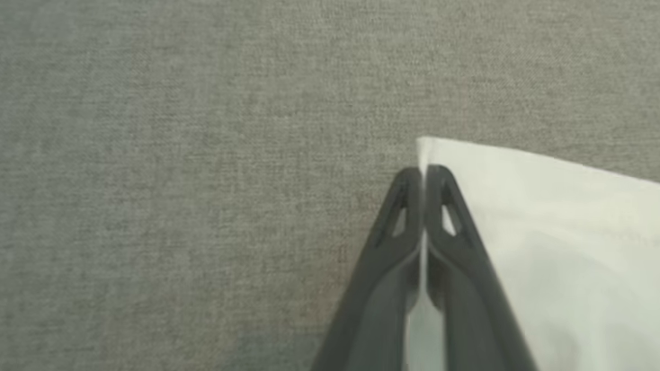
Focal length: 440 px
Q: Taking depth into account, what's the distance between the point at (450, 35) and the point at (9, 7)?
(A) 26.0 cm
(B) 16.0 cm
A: (B) 16.0 cm
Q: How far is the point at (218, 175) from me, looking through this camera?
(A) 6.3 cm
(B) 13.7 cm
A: (B) 13.7 cm
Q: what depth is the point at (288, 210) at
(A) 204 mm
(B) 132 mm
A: (B) 132 mm
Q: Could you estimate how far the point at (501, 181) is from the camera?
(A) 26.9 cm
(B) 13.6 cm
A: (B) 13.6 cm
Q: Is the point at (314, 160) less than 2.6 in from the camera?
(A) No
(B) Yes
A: (A) No
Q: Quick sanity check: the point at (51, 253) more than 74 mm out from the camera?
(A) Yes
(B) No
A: (A) Yes
